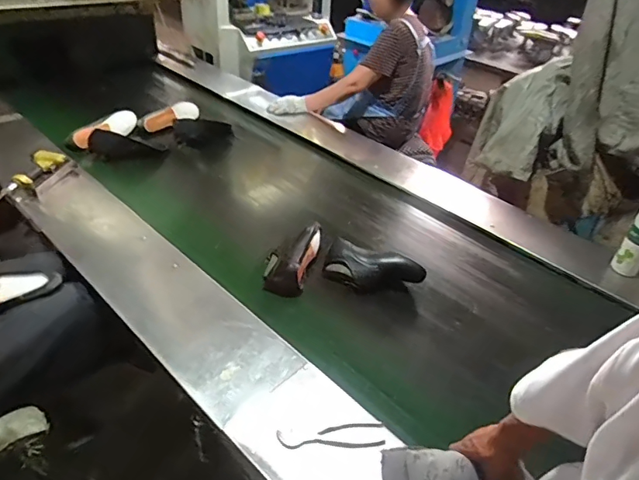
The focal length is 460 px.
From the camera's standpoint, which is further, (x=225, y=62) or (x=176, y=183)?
(x=225, y=62)

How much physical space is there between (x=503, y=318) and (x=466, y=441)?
47.3 centimetres

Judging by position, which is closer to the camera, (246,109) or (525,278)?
(525,278)

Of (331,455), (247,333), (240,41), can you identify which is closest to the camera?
(331,455)

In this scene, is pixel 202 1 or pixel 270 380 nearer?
pixel 270 380

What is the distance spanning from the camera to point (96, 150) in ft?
5.549

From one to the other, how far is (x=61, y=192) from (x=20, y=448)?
0.783 meters

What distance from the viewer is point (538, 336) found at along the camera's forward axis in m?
1.085

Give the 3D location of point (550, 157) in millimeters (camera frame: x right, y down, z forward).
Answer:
(917, -328, 1767)

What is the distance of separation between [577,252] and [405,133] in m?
1.276

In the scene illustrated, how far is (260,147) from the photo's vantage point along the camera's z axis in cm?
187.4

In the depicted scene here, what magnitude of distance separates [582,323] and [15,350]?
1.388 metres

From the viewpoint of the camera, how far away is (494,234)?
4.728ft

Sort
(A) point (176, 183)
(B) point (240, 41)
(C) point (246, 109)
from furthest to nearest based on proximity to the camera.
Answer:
(B) point (240, 41)
(C) point (246, 109)
(A) point (176, 183)

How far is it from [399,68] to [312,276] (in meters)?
1.211

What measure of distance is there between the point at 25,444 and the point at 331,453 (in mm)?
718

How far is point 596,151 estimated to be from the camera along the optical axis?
1.557 meters

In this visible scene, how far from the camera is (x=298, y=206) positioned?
142.9 cm

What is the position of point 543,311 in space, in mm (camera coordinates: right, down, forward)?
(591, 189, 1175)

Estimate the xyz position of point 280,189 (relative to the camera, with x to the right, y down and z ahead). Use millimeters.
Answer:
(-124, -163, 1487)

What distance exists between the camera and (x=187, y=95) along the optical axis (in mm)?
2144

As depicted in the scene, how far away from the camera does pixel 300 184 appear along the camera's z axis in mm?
1546

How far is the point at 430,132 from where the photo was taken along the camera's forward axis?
262.1 cm
